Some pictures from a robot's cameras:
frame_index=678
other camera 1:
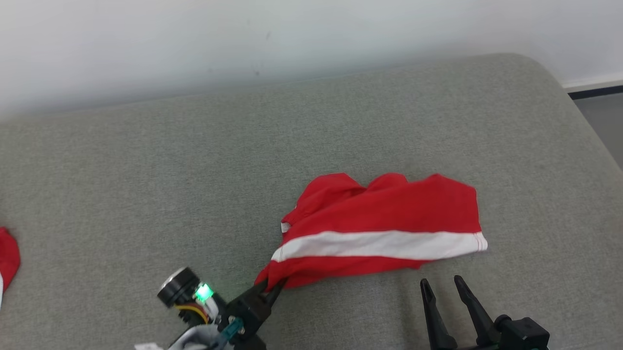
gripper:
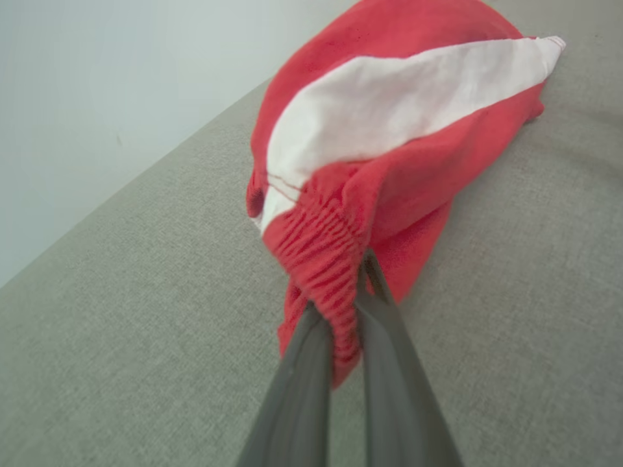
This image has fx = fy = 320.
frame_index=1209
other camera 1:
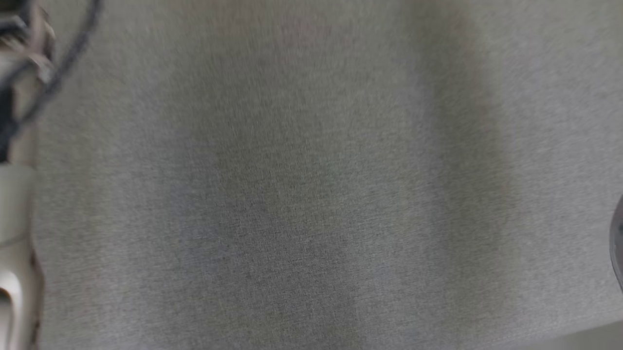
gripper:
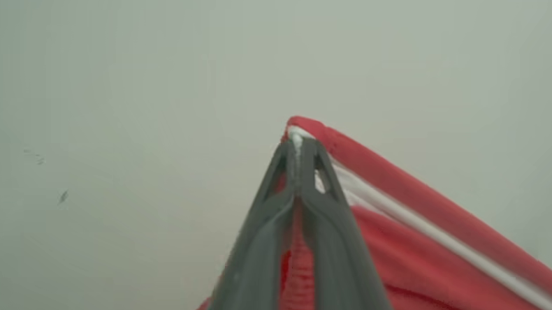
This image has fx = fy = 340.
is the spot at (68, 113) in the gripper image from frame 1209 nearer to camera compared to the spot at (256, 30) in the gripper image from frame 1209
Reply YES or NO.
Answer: YES
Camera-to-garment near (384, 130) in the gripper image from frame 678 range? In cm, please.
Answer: 12.6
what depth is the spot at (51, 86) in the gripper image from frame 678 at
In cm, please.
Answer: 41.4
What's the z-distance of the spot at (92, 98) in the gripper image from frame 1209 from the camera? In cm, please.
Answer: 27.4
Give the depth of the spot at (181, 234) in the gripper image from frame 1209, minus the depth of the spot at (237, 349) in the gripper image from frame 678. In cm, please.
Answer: 18.1
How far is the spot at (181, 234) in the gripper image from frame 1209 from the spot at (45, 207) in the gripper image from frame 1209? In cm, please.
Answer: 11.5
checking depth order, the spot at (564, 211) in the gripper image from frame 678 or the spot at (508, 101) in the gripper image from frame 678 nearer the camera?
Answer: spot at (564, 211) in the gripper image from frame 678
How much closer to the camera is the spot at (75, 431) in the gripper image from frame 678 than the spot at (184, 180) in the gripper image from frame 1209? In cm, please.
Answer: 17.4
